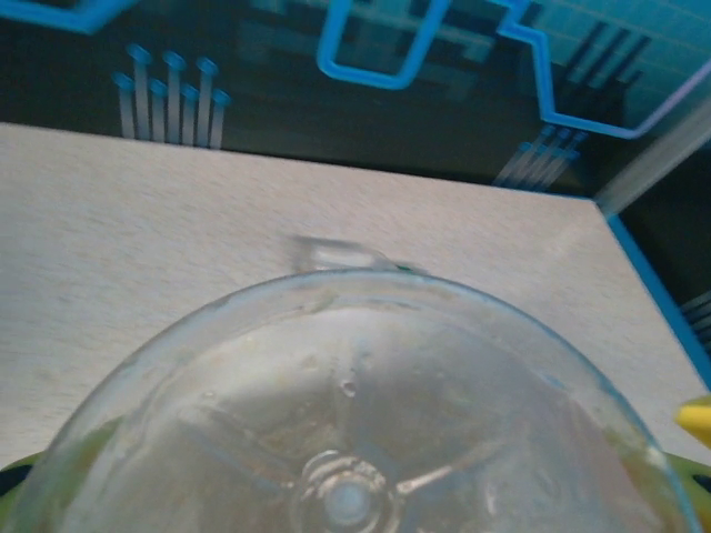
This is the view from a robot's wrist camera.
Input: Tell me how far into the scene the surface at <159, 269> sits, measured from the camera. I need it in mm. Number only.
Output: 482
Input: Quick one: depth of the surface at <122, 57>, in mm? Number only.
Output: 486
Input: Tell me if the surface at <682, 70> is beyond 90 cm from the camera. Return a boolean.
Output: False
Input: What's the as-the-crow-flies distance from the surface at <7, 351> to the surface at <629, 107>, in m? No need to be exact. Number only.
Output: 0.89
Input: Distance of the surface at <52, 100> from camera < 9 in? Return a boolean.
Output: False
